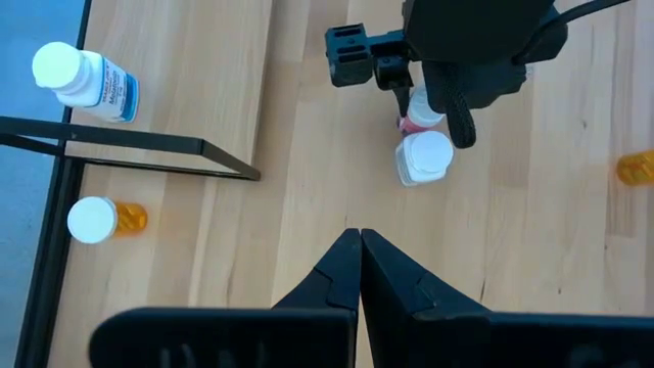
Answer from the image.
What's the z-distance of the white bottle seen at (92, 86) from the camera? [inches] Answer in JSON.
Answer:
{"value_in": 11.0}
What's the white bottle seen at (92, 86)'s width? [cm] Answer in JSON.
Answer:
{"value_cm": 4.9}
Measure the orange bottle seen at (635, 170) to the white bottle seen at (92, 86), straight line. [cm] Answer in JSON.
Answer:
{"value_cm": 55.5}
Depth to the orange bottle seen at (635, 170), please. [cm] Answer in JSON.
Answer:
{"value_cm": 36.6}
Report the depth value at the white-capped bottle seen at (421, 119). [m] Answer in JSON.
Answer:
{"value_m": 0.313}
